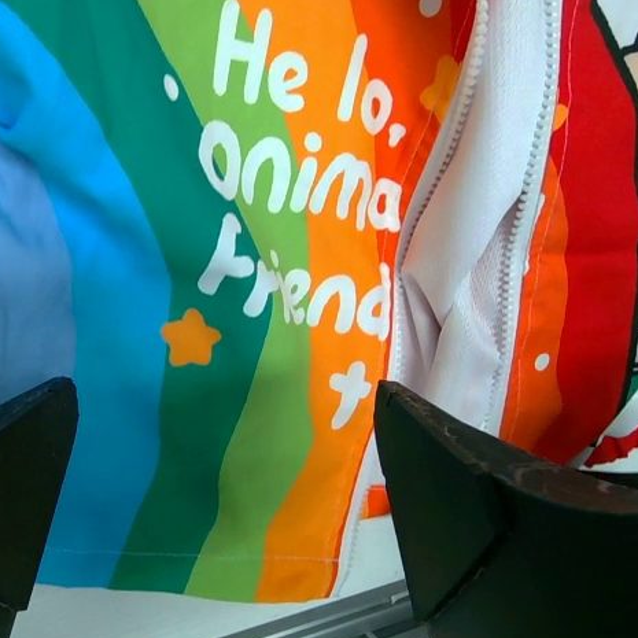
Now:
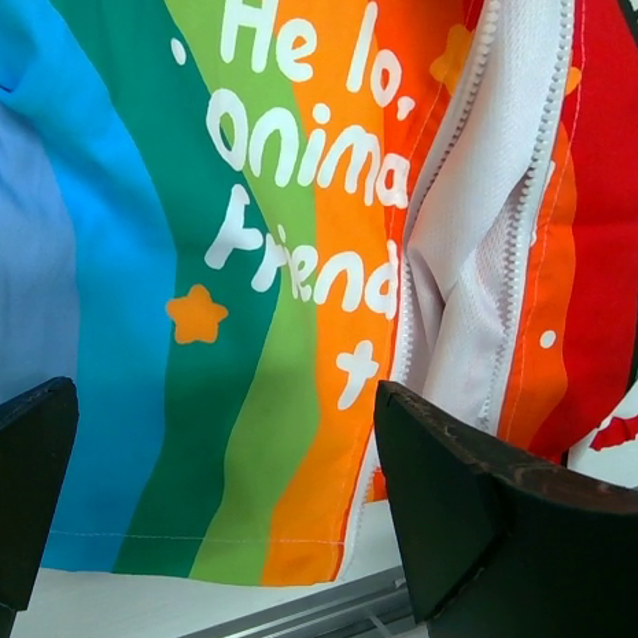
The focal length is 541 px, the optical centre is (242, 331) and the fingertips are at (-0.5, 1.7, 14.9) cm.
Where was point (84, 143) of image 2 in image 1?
[79, 179]
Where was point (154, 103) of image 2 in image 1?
[147, 138]
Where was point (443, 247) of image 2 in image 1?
[437, 272]
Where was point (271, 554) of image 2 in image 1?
[266, 570]
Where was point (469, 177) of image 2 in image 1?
[461, 203]
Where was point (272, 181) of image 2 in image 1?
[265, 208]
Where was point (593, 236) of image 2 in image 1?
[585, 265]
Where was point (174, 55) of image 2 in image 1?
[167, 91]
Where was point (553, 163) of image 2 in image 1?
[543, 196]
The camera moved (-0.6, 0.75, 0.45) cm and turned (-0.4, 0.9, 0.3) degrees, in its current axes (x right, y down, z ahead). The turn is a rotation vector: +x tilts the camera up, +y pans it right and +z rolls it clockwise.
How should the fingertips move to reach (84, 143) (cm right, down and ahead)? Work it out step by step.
Same point in image 1: (79, 179)
Lens distortion: small
Without the rotation = (79, 179) rotated by (0.4, -0.9, -0.3) degrees = (69, 175)
Shift in y = 175 - 143 = 32 px
Pixels from centre = 175 - 331 = -156 px
Depth = (focal length · move down - pixels from centre · move ahead) / shift = (541 · 0.75 - (-156) · 0.45) / 32 = (405.75 - (-70.2)) / 32 = 475.95 / 32 = 14.9 cm
Right of the camera = (x - centre x) · depth / focal length = (84 - 242) · 14.9 / 541 = -4.4 cm
Down from the camera = (y - centre y) · depth / focal length = (143 - 331) · 14.9 / 541 = -5.2 cm
From the fingertips = (right, down, depth) - fingertips = (-4.4, -5.2, 14.9) - (-0.5, 1.7, 14.9) = (-3.9, -6.9, 0.0) cm
Between the fingers? no
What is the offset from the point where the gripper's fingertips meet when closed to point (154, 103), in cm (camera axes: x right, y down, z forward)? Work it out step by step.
Same point in image 1: (147, 138)
Lens distortion: small
Without the rotation = (147, 138) rotated by (0.4, -0.9, -0.3) degrees = (137, 134)
Shift in y = 134 - 103 = 31 px
Pixels from centre = 134 - 331 = -197 px
Depth = (focal length · move down - pixels from centre · move ahead) / shift = (541 · 0.75 - (-197) · 0.45) / 31 = (405.75 - (-88.65)) / 31 = 494.4 / 31 = 15.9 cm
Right of the camera = (x - centre x) · depth / focal length = (154 - 242) · 15.9 / 541 = -2.6 cm
Down from the camera = (y - centre y) · depth / focal length = (103 - 331) · 15.9 / 541 = -6.7 cm
From the fingertips = (right, down, depth) - fingertips = (-2.6, -6.7, 15.9) - (-0.5, 1.7, 14.9) = (-2.1, -8.4, 1.0) cm
Between the fingers? no
